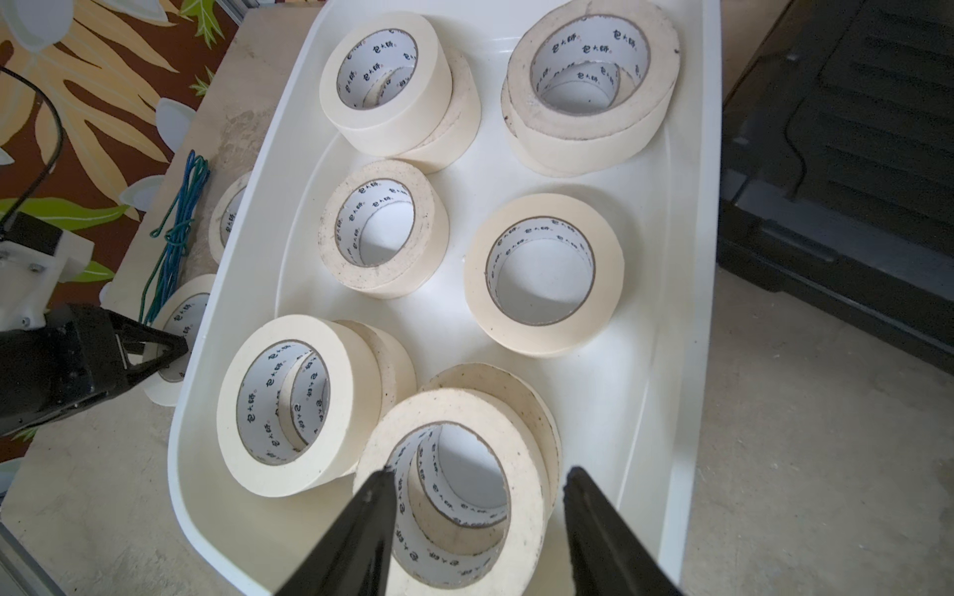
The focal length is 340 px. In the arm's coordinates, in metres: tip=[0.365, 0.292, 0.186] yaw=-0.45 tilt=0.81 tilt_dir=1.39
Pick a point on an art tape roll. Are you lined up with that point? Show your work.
Art tape roll: pixel (385, 183)
Where the gripper would land if it went straight down: (523, 451)
Gap right in the picture ≈ -0.126 m
Gap up in the picture ≈ 0.209 m
Picture right, in the arm's axes = (cos(yaw), sin(yaw)) = (cos(-0.45), sin(-0.45)) = (0.900, -0.435)
Picture up, in the arm's axes = (-sin(yaw), cos(yaw)) = (0.435, 0.900)
Move = gap right × picture right + gap up × picture up = -0.126 × (0.900, -0.435) + 0.209 × (0.435, 0.900) = (-0.022, 0.243) m
Goal = tip + move = (0.365, 0.292) + (-0.022, 0.243) = (0.343, 0.535) m
Length of the move = √((-0.022)² + 0.243²) = 0.244 m
Lined up (within 0.02 m)? 0.244 ≥ 0.02, so no
